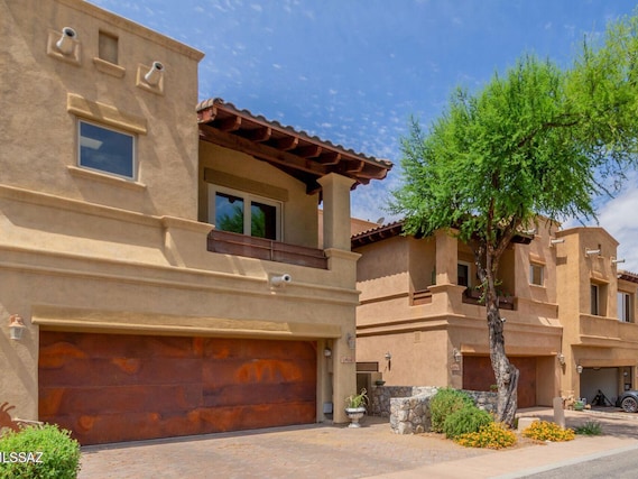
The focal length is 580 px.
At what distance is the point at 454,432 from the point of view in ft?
47.7

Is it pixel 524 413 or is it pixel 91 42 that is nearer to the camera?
pixel 91 42

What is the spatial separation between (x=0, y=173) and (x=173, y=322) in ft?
15.2

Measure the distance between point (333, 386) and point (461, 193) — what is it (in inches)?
261

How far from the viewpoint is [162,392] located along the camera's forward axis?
43.2 ft

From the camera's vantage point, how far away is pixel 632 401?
1024 inches

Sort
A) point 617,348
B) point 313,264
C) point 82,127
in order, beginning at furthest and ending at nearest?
point 617,348 > point 313,264 > point 82,127

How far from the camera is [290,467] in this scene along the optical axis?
35.3 ft

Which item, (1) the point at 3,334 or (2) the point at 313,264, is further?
(2) the point at 313,264

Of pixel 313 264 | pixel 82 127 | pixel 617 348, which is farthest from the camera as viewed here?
pixel 617 348

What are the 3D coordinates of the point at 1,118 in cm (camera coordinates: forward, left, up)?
(1107, 609, 233)

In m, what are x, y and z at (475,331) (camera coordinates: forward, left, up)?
(21.38, -5.70, -3.34)

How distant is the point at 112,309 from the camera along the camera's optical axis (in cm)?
1199

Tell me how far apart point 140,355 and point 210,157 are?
5800 mm

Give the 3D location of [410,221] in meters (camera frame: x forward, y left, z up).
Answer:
(19.50, -3.05, 0.60)

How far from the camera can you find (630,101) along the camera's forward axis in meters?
14.9

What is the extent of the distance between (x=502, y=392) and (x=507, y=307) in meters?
7.48

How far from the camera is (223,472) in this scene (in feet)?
33.1

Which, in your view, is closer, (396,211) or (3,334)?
(3,334)

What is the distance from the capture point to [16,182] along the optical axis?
36.4 ft

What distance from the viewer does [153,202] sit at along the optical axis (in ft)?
43.0

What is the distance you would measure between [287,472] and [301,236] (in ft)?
28.7

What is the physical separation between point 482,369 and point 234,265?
1243 centimetres
